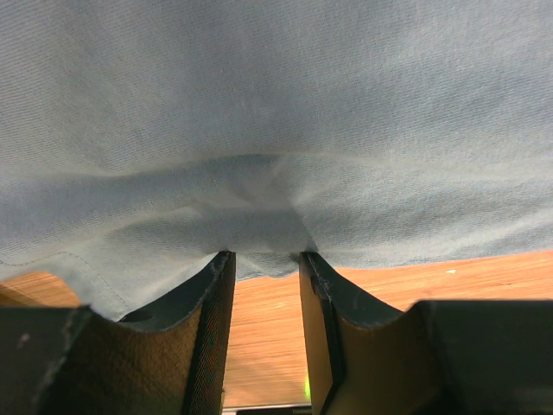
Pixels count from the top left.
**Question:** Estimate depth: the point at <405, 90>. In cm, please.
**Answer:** 8.8 cm

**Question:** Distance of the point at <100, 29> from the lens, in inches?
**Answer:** 3.1 in

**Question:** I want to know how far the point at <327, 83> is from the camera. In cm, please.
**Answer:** 8.7 cm

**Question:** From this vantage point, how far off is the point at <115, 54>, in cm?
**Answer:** 8.2 cm

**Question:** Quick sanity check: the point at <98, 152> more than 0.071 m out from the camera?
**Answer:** Yes

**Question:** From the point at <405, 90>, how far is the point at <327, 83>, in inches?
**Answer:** 0.8 in

